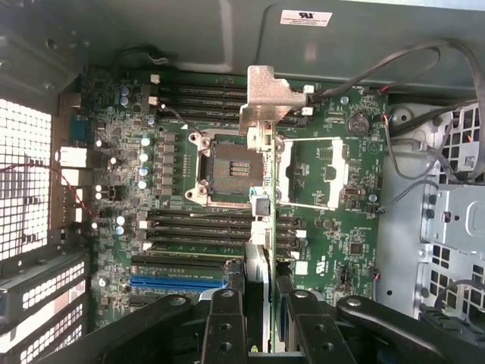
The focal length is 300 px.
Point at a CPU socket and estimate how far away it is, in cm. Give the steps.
Location: (234, 167)
Endpoints: (222, 207), (227, 130)
Apparent size = √((227 − 222)² + (207 − 130)²) = 77 px
Physical size ≈ 7.6 cm
Depth = focal length × physical size / apparent size = 300 × 7.6 / 77 = 29.6 cm
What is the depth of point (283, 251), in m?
0.291
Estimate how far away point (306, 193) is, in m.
0.296
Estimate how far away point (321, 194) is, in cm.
29.6
